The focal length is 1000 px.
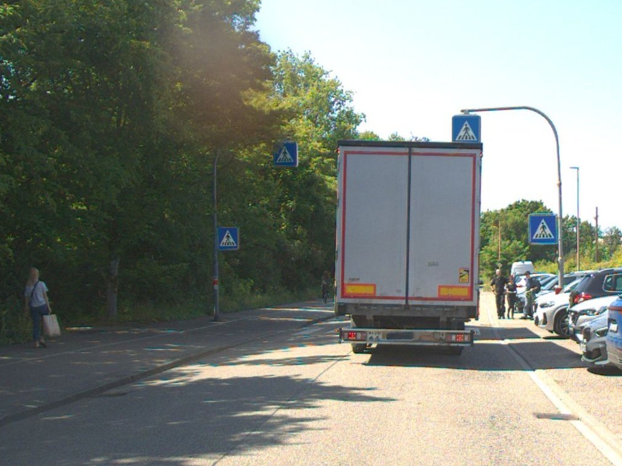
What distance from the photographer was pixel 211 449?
8.95 meters

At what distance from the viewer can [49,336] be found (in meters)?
21.7

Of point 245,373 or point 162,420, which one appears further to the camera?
point 245,373

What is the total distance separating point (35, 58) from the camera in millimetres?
25295

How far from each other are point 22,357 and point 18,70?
7236mm

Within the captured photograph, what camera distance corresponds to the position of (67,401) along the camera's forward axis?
13.7 m

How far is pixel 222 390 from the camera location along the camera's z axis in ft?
45.6

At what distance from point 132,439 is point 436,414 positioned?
3.42 meters

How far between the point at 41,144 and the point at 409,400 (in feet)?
52.2

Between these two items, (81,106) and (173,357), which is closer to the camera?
(173,357)

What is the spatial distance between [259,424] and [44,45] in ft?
48.1

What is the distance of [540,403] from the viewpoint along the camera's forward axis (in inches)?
489

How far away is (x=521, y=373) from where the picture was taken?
640 inches

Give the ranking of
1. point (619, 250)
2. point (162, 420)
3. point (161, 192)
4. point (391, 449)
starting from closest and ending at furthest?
point (391, 449), point (162, 420), point (161, 192), point (619, 250)

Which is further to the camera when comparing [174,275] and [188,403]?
[174,275]

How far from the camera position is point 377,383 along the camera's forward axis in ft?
47.6

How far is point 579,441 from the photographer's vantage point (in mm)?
9500

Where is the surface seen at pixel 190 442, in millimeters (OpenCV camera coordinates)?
(-1118, 1857, 9368)

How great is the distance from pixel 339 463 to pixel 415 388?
571 centimetres

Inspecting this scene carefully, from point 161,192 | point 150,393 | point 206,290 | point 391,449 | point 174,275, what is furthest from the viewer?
point 206,290

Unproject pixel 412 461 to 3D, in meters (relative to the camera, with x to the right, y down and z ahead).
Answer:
(0.85, 1.83, 8.23)

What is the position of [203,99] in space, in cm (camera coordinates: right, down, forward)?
(-321, -383, 3088)

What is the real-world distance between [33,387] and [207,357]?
658cm
